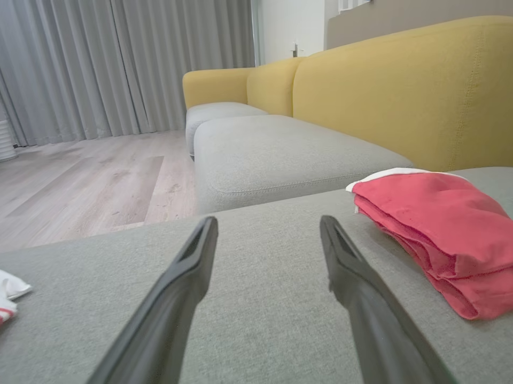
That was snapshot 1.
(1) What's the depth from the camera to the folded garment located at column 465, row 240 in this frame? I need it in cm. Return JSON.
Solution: {"estimate_cm": 19.1}
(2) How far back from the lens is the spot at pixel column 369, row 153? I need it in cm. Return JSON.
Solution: {"estimate_cm": 69.6}
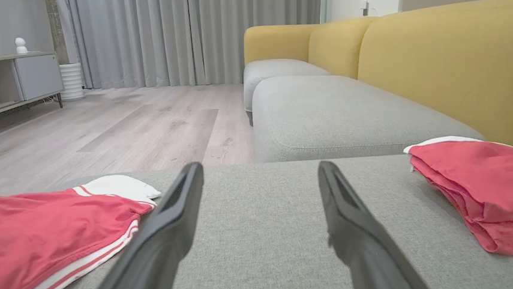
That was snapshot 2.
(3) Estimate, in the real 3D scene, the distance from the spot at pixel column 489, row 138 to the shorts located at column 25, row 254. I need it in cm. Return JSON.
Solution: {"estimate_cm": 96.8}
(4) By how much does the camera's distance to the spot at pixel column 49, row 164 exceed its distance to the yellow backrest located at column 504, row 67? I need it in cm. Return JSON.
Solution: {"estimate_cm": 73.8}
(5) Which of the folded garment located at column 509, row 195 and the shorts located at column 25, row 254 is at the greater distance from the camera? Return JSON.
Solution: {"estimate": "folded garment"}
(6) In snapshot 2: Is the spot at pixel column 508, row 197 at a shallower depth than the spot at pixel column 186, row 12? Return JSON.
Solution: {"estimate": true}
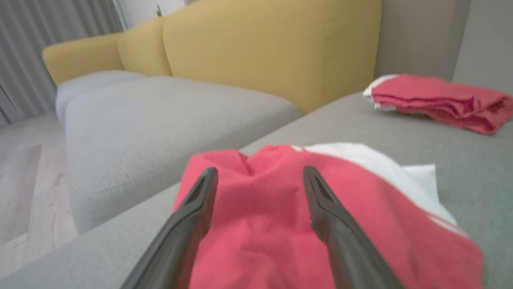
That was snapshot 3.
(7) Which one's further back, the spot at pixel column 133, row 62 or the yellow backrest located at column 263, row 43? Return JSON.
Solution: {"estimate": "spot at pixel column 133, row 62"}
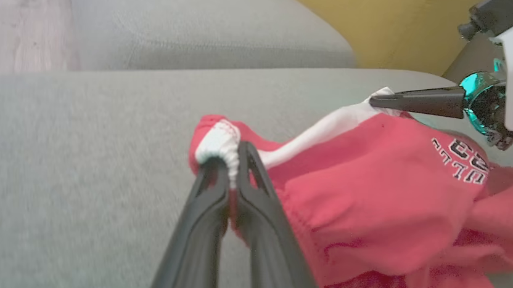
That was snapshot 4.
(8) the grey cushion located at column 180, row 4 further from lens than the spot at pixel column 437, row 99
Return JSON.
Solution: {"estimate": true}
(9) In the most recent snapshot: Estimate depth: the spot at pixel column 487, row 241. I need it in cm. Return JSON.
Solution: {"estimate_cm": 19.5}
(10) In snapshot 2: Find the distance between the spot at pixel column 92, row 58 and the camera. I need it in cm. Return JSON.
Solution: {"estimate_cm": 349.3}
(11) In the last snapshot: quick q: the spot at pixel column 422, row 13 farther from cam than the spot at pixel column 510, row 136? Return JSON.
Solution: {"estimate": true}
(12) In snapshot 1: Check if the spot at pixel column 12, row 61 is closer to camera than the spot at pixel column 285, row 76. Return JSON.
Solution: {"estimate": false}
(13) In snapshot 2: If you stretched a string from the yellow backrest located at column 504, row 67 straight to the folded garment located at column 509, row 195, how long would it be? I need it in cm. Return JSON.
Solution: {"estimate_cm": 62.6}
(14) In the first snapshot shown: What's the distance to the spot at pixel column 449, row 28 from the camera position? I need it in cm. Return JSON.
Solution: {"estimate_cm": 62.6}
